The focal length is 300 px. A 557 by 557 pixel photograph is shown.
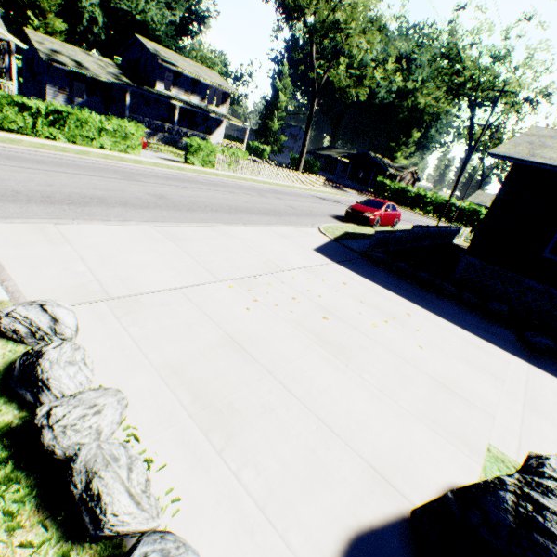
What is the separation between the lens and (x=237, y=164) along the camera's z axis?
24.2 metres

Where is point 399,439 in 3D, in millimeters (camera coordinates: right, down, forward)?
(1493, 1985, 3705)

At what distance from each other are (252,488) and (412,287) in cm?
832

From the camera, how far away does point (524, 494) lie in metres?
2.15

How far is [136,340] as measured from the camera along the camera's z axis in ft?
13.2

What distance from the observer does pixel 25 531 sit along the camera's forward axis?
6.80ft

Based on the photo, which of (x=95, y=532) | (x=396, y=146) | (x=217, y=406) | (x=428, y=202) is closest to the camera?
(x=95, y=532)

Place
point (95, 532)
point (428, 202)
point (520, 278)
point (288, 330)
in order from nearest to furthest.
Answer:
point (95, 532), point (288, 330), point (520, 278), point (428, 202)

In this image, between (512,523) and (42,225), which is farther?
(42,225)

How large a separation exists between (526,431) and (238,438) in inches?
174

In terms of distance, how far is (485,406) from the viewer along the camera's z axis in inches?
190

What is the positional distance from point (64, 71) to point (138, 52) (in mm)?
11191

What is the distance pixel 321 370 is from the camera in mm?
4494

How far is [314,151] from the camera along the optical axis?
212 feet

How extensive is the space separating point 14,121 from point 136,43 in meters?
29.4

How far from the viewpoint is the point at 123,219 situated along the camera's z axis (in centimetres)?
795

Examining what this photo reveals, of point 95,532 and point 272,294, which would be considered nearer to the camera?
point 95,532

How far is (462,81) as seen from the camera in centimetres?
4196

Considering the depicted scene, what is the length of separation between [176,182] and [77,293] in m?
11.6

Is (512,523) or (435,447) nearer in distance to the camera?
(512,523)

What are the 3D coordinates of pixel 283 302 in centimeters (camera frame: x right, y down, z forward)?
(11, 49, 618)

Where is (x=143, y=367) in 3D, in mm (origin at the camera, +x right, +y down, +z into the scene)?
(-1646, 1079, 3635)

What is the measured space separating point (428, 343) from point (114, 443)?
5.90 m
